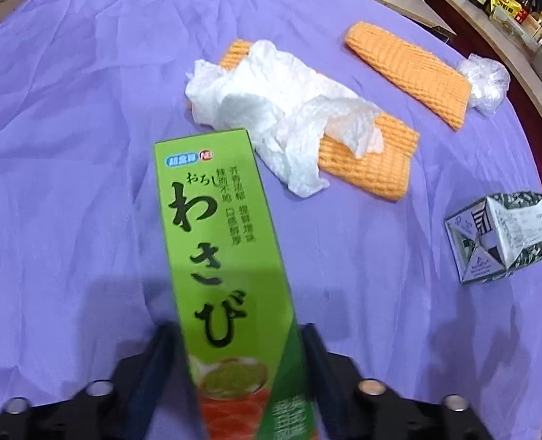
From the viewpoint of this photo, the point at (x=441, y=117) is 23 cm away.
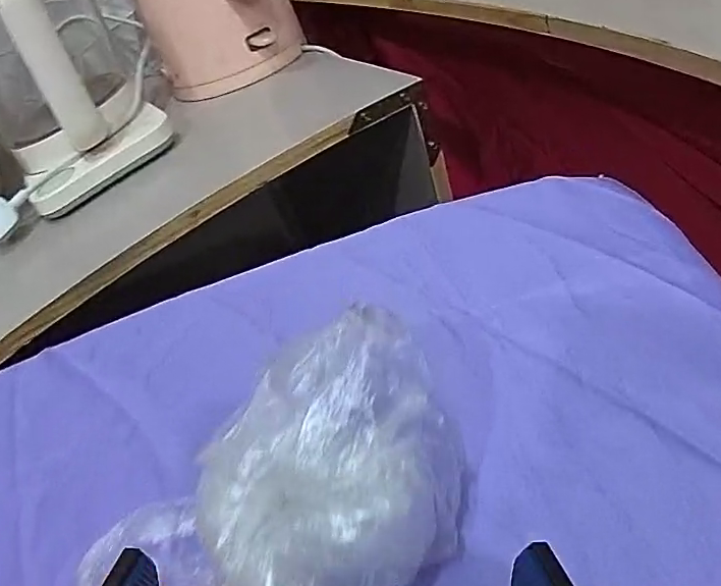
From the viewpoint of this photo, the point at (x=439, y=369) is 22 cm away.
